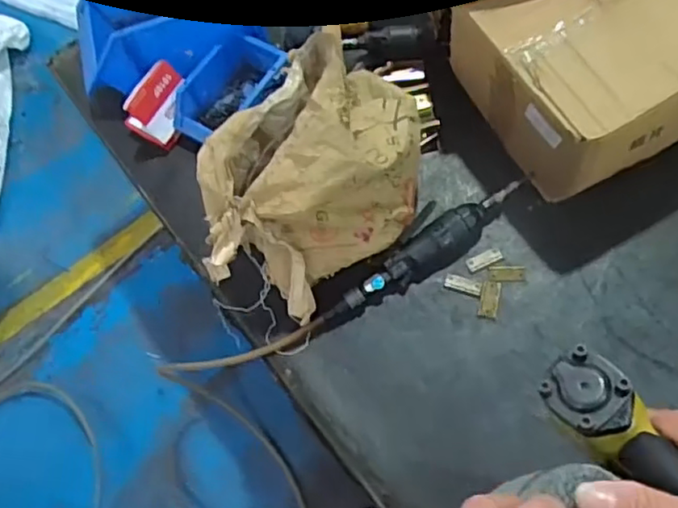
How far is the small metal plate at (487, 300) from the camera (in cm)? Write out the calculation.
Edges: (492, 280), (486, 318)
Actual span across the line of sight ~ 5.3 cm
Apparent span = sqrt((492 - 486)**2 + (318 - 280)**2) = 38 px
Focal length ~ 630 px
Depth = focal length * actual span / apparent span = 630 * 5.3 / 38 = 87.9 cm
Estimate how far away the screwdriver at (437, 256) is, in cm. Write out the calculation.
Edges: (322, 322), (529, 177)
Actual span across the line of sight ~ 35.7 cm
Apparent span = sqrt((529 - 322)**2 + (322 - 177)**2) = 253 px
Depth = focal length * actual span / apparent span = 630 * 35.7 / 253 = 88.9 cm
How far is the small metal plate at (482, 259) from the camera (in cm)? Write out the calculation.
Edges: (467, 267), (501, 252)
Actual span across the line of sight ~ 5.3 cm
Apparent span = sqrt((501 - 467)**2 + (267 - 252)**2) = 37 px
Depth = focal length * actual span / apparent span = 630 * 5.3 / 37 = 90.2 cm
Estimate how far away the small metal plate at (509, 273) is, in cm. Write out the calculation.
Edges: (488, 274), (525, 274)
Actual span across the line of sight ~ 5.1 cm
Apparent span = 525 - 488 = 37 px
Depth = focal length * actual span / apparent span = 630 * 5.1 / 37 = 86.8 cm
